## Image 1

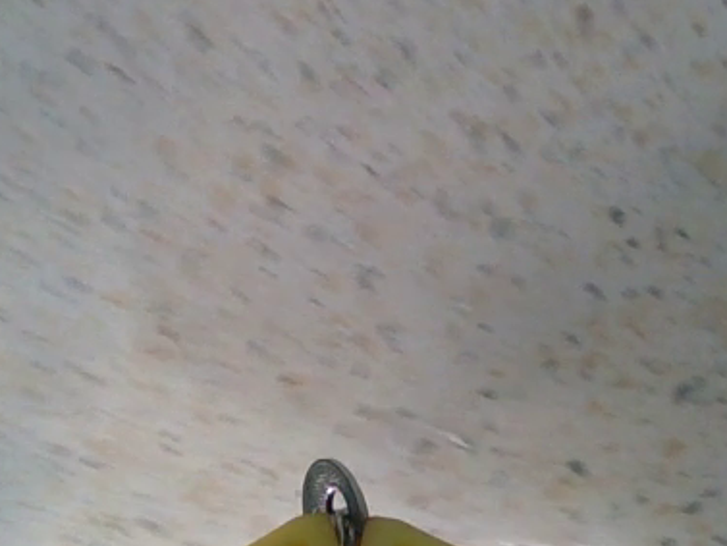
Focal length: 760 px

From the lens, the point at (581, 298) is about 118 mm away.
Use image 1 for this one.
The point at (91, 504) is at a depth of 170 mm.
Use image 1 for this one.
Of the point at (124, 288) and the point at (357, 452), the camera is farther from the point at (124, 288).
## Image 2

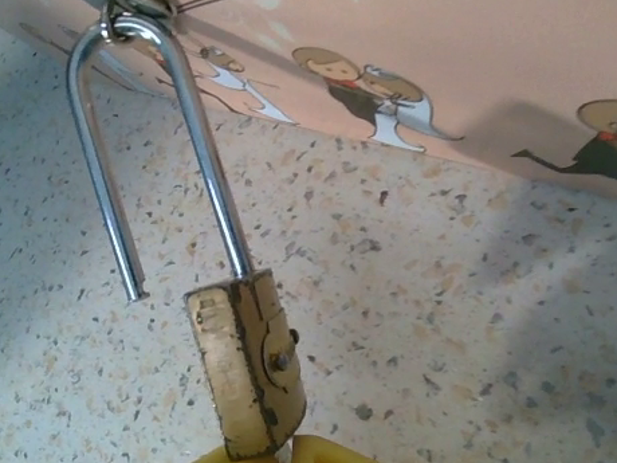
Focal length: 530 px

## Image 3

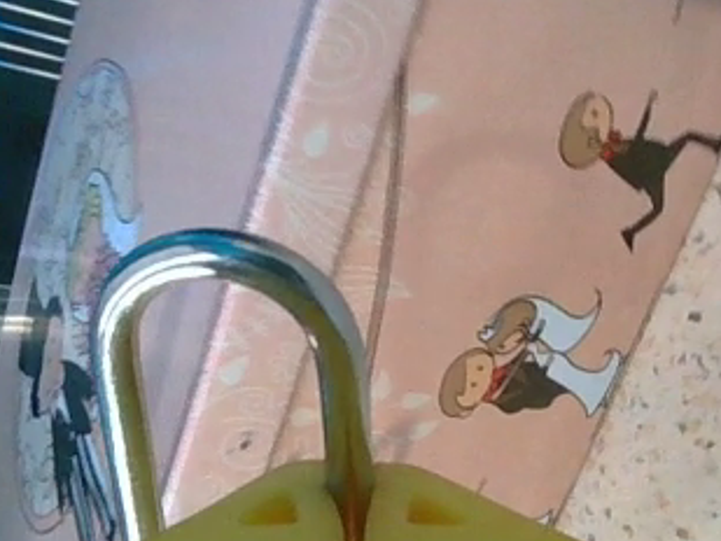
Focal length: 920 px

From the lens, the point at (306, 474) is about 90 mm away.
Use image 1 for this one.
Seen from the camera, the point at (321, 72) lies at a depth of 134 mm.
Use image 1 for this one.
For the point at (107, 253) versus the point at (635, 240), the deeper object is the point at (107, 253).
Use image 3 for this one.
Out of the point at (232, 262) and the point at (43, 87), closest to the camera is the point at (232, 262).
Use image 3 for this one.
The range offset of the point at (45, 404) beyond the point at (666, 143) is 77 mm.
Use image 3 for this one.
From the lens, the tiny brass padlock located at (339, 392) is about 83 mm away.
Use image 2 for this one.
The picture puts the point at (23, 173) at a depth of 207 mm.
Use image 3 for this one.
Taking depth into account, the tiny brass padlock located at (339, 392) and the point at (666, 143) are 96 mm apart.
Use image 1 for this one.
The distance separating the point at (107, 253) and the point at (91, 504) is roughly 59 mm.
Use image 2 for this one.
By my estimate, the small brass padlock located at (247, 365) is 77 mm from the camera.
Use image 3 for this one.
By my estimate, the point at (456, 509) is 83 mm from the camera.
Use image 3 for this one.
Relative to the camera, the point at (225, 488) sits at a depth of 148 mm.
